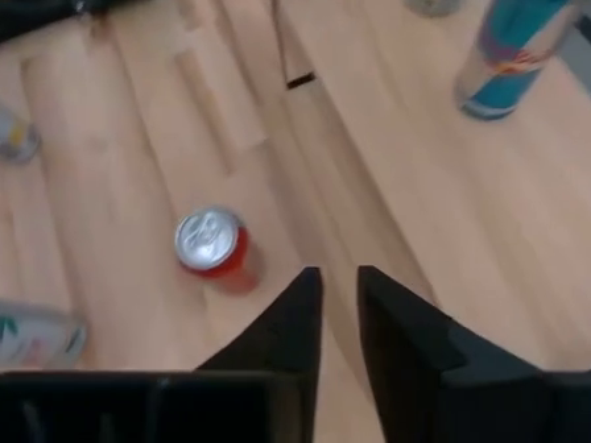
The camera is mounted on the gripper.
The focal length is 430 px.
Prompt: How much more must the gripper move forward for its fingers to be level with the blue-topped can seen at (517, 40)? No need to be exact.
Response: Approximately 19 cm.

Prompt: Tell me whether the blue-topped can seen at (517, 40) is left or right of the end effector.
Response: Right.

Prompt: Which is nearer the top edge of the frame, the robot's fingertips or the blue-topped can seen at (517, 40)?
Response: The blue-topped can seen at (517, 40).

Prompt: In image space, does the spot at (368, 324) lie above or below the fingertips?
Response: Below.

